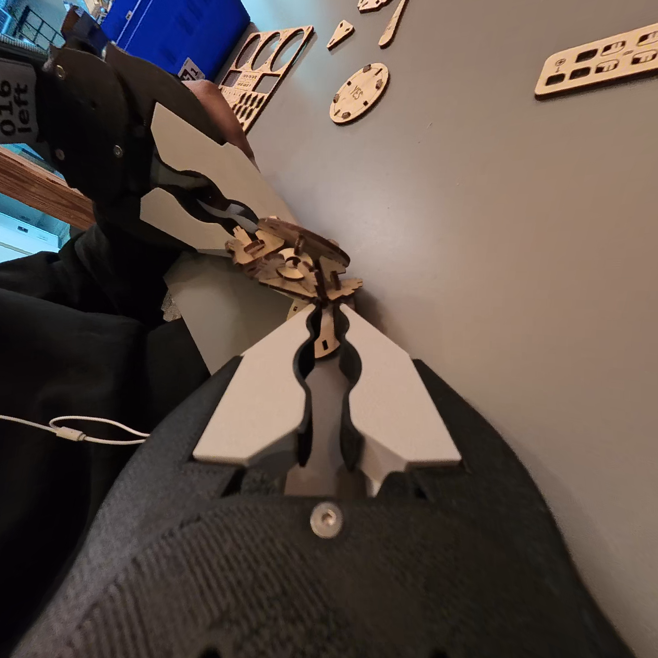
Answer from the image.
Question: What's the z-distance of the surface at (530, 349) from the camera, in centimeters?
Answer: 11.3

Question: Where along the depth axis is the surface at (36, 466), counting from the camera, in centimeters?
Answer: 17.2

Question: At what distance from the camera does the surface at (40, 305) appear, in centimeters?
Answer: 25.4

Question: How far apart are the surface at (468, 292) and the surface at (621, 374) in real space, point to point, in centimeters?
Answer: 6.1

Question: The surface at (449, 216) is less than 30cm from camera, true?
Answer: Yes.

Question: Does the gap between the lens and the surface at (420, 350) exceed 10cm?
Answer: Yes.

